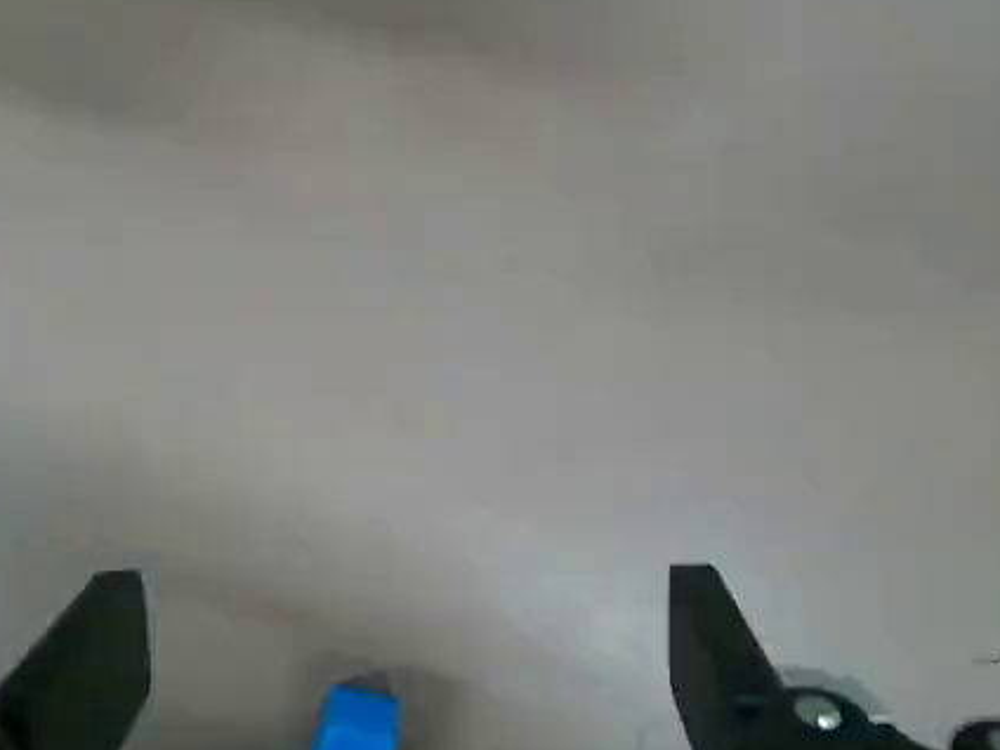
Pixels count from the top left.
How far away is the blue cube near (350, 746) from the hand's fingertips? ~0.115 meters
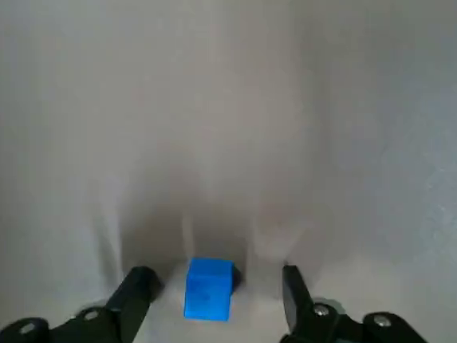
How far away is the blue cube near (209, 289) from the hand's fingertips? ~0.025 meters
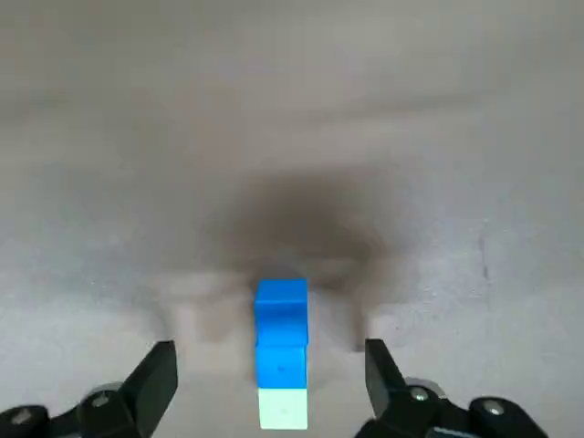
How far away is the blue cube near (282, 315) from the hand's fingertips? ~0.034 meters
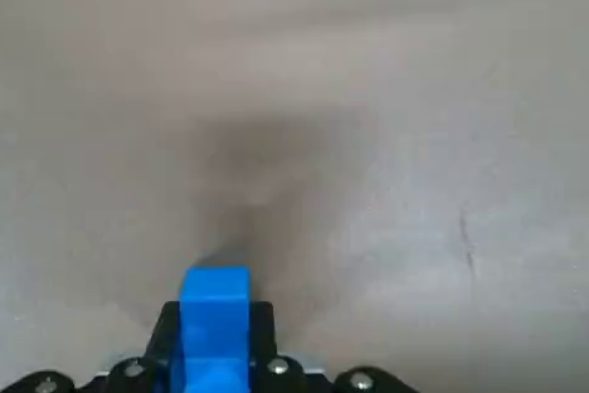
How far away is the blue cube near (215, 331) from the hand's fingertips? ~0.022 meters
